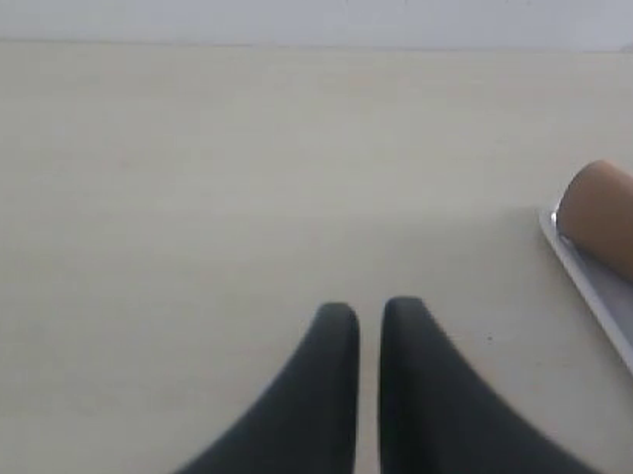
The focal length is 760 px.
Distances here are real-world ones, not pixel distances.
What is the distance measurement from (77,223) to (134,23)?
0.26 meters

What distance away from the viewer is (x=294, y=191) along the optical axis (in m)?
0.48

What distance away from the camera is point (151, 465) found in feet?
1.05

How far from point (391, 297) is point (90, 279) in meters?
0.16

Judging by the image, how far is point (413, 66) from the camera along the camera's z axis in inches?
25.63

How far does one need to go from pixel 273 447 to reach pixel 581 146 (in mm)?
518

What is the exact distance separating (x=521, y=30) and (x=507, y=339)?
0.39 m

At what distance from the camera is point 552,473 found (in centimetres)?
7.0

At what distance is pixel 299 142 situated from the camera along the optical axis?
0.53m

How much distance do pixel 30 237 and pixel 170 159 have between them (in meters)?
0.11

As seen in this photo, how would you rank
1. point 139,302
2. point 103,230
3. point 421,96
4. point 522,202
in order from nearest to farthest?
point 139,302 → point 103,230 → point 522,202 → point 421,96

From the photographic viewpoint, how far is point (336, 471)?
72 mm

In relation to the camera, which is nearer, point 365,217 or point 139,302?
point 139,302

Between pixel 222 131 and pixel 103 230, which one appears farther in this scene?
pixel 222 131

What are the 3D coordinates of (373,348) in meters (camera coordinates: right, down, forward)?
(0.028, 0.054, 0.372)

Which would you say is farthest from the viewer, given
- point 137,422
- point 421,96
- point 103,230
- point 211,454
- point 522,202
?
point 421,96

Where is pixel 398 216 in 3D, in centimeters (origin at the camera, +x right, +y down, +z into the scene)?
(5.0, -1.3, 46.6)

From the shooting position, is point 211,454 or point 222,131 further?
point 222,131

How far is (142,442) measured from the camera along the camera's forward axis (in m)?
0.33

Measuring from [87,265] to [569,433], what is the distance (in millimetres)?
259

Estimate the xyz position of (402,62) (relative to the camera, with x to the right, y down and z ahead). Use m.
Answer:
(0.076, -0.154, 0.656)

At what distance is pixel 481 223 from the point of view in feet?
1.52

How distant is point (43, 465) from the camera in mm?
320
